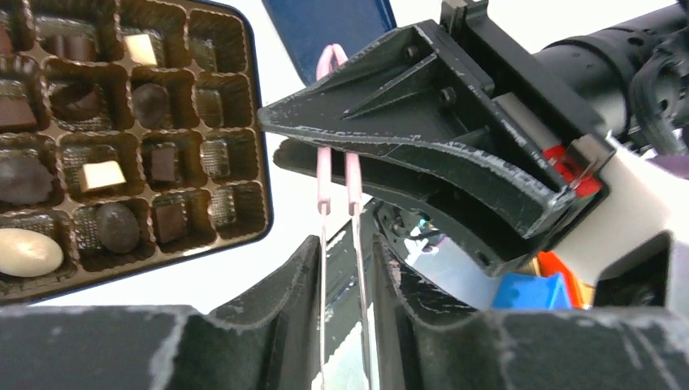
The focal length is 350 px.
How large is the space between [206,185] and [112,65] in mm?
95

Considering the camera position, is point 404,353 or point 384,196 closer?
point 404,353

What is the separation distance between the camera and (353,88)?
15.5 cm

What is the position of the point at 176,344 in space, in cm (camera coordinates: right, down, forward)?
(-1.7, 1.5, 3.5)

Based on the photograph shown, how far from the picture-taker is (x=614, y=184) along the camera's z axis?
0.112 metres

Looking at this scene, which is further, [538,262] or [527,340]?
[538,262]

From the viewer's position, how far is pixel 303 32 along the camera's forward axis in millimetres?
373

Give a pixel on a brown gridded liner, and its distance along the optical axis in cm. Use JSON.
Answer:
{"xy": [215, 154], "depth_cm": 30.7}

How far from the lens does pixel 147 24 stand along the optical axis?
0.250m

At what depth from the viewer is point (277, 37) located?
0.355 metres

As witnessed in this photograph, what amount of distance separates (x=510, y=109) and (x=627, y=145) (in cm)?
6.1

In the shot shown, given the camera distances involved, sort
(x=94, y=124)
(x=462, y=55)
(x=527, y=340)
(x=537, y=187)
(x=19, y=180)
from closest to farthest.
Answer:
1. (x=527, y=340)
2. (x=537, y=187)
3. (x=462, y=55)
4. (x=19, y=180)
5. (x=94, y=124)

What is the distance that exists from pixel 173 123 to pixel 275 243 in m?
0.151

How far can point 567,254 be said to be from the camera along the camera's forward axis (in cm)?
13.7

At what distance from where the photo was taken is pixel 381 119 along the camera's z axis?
0.142 m

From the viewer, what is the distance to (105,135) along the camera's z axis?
221 millimetres

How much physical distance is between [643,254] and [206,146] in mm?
294

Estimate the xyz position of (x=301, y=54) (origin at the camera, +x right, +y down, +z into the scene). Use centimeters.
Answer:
(-5.1, -15.0, 37.1)
